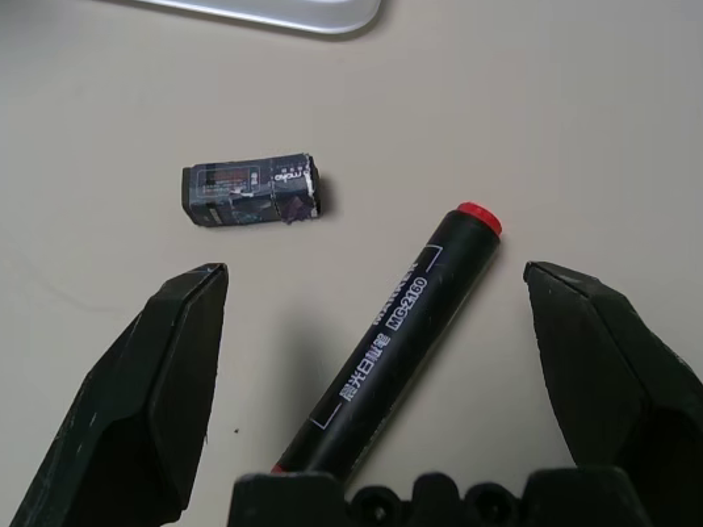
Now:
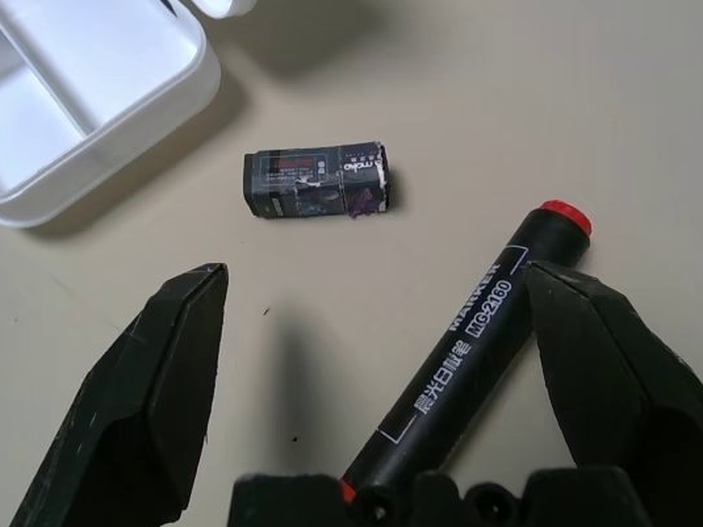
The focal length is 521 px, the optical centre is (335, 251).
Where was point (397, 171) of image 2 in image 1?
[326, 179]
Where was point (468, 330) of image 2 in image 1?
[388, 324]
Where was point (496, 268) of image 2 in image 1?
[414, 267]
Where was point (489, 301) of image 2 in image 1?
[407, 297]
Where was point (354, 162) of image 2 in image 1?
[284, 173]
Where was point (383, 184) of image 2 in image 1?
[311, 192]
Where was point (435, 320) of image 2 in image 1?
[363, 316]
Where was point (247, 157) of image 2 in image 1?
[185, 170]
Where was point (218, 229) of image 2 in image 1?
[161, 238]
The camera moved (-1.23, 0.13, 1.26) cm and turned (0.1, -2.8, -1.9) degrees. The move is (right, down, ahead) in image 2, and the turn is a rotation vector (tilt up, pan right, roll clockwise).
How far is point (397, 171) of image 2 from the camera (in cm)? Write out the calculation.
In image 1: (326, 179)
Lens distortion: small
Without the rotation = (326, 179) rotated by (-0.1, 2.8, 1.9) degrees = (354, 180)
Shift in x = 354 - 397 = -43 px
Pixels from centre = 354 - 335 = 19 px
Depth = (focal length * move right - pixels from centre * move ahead) / shift = (521 * (-1.23) - 19 * 1.26) / (-43) = (-640.83 - 23.94) / (-43) = -664.77 / (-43) = 15.5 cm
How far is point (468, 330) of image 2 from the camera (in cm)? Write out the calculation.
In image 1: (388, 324)
Lens distortion: small
Without the rotation = (388, 324) rotated by (-0.1, 2.8, 1.9) degrees = (411, 328)
Shift in x = 411 - 468 = -57 px
Pixels from centre = 411 - 335 = 76 px
Depth = (focal length * move right - pixels from centre * move ahead) / shift = (521 * (-1.23) - 76 * 1.26) / (-57) = (-640.83 - 95.76) / (-57) = -736.59 / (-57) = 12.9 cm
